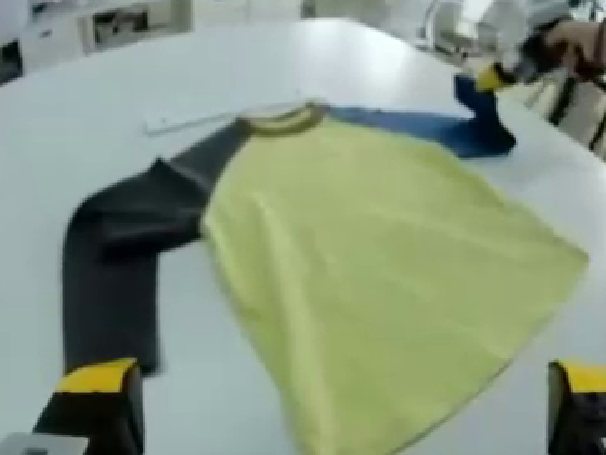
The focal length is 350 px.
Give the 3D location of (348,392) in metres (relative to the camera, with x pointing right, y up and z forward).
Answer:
(0.029, -0.113, 0.223)

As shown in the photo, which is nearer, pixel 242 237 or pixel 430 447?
pixel 430 447

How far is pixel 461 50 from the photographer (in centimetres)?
287.7

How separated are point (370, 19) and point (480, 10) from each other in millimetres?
2011

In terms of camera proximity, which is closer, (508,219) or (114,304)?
(114,304)

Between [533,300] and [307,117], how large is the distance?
1.228 ft

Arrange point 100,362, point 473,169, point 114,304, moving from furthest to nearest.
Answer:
point 473,169 > point 114,304 > point 100,362

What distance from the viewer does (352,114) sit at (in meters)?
0.517

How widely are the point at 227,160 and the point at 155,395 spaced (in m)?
0.278

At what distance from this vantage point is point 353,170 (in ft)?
1.334

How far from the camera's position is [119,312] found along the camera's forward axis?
0.844 ft

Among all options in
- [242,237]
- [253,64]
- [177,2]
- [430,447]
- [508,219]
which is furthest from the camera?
[177,2]

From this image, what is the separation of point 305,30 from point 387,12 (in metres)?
1.669

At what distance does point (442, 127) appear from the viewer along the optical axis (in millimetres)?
504

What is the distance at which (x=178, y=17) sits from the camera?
2229 millimetres

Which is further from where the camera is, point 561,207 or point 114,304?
point 561,207

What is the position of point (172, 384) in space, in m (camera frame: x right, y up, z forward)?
(-0.095, -0.110, 0.222)

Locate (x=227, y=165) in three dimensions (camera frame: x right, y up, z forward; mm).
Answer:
(-89, 71, 402)

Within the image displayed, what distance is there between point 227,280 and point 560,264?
0.341 metres

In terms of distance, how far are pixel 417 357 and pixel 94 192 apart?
37.9cm

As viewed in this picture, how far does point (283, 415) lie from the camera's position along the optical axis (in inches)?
8.33

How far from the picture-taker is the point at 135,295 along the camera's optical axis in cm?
27.1

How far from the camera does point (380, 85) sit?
2.049 ft
